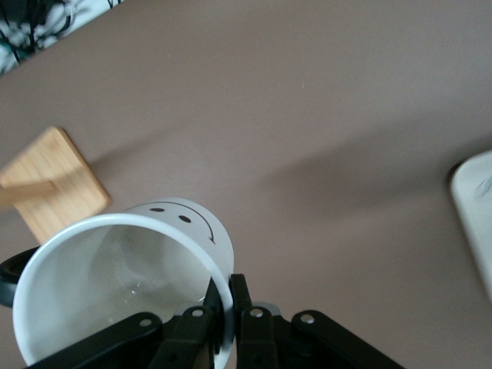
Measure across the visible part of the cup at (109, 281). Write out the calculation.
Actual size ≈ 9.4 cm
Edges: (19, 280), (227, 283)
Size in the image = sqrt((227 - 19)^2 + (283 - 280)^2) = 208 px
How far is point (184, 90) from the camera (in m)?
0.457
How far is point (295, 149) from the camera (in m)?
0.437
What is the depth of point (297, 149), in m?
0.437
